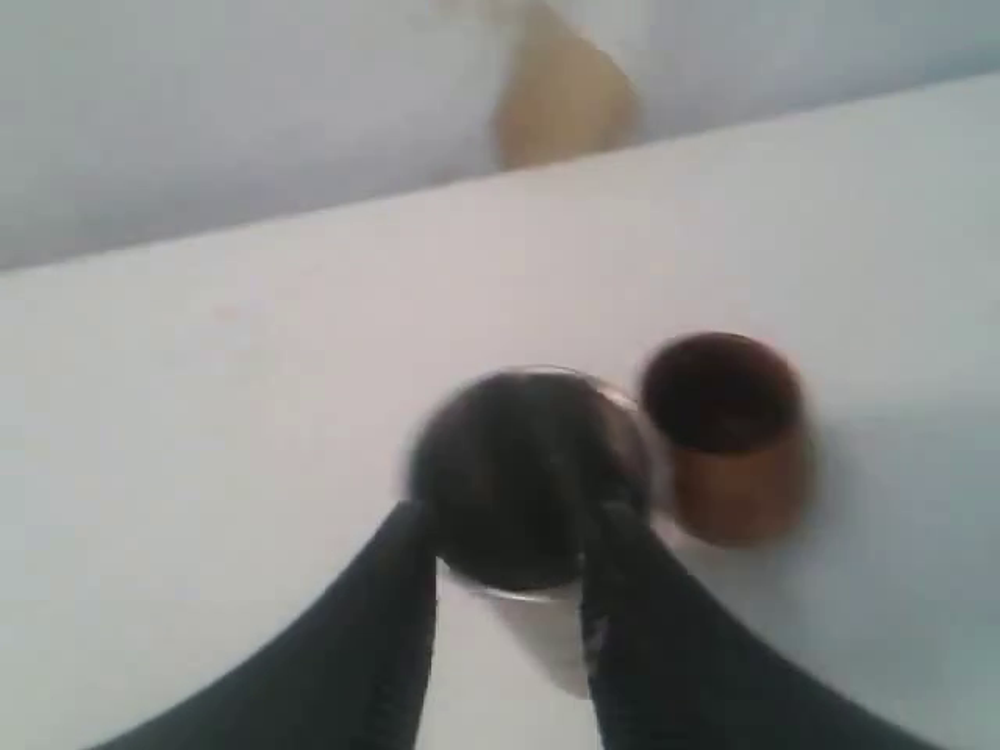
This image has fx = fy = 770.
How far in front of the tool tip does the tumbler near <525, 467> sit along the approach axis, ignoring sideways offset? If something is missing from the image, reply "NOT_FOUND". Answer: Still 6.7 inches.
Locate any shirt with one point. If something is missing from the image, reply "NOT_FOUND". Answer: NOT_FOUND
